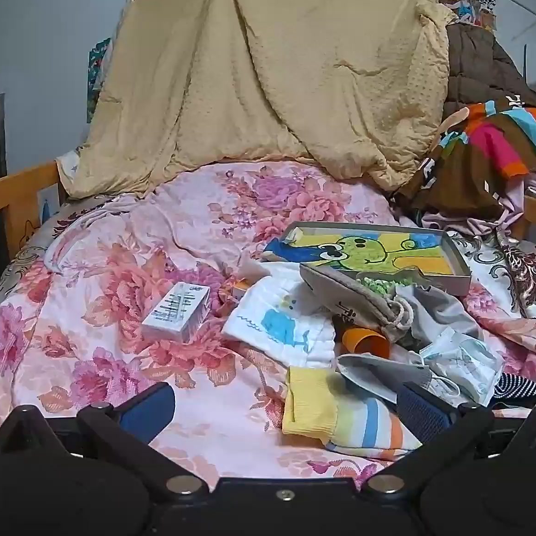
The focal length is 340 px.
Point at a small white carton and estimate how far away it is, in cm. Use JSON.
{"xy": [178, 312], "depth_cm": 41.6}
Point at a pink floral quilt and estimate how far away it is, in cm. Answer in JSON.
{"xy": [107, 280], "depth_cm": 38.9}
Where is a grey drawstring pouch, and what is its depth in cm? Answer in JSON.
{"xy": [356, 298], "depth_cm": 37.8}
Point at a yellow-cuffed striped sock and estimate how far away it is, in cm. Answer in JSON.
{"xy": [342, 422], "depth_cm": 25.1}
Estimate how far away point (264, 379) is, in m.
0.314
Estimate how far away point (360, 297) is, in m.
0.372
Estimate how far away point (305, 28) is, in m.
0.966
